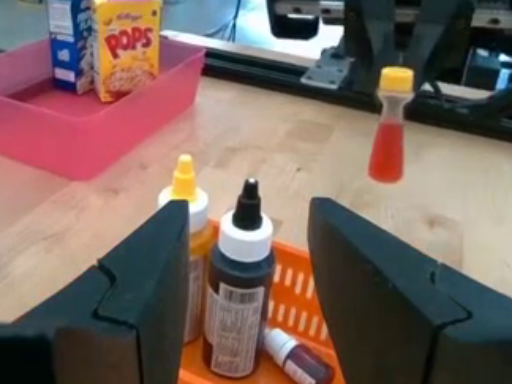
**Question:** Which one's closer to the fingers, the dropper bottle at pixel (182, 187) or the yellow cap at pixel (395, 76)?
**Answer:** dropper bottle

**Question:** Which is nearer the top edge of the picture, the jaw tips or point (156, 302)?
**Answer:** the jaw tips

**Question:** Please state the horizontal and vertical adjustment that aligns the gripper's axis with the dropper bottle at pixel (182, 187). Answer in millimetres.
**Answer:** 19 to the left / 67 down

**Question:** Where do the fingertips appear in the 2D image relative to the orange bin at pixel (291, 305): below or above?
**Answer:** above

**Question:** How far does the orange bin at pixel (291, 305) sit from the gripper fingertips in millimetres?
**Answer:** 226

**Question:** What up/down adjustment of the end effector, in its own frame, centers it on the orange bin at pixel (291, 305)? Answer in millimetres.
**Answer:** 154 down

